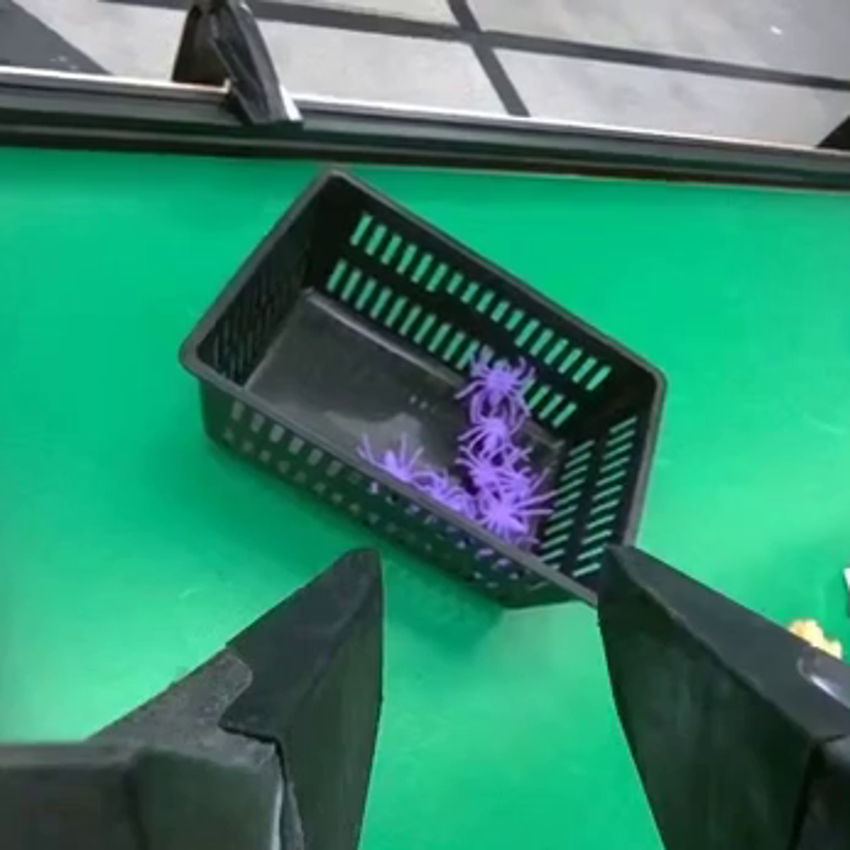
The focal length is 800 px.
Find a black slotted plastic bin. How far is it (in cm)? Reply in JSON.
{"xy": [344, 331], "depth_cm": 31.9}
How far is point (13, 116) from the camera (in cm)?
28.5
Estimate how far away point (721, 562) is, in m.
0.350
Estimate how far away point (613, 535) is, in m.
0.268
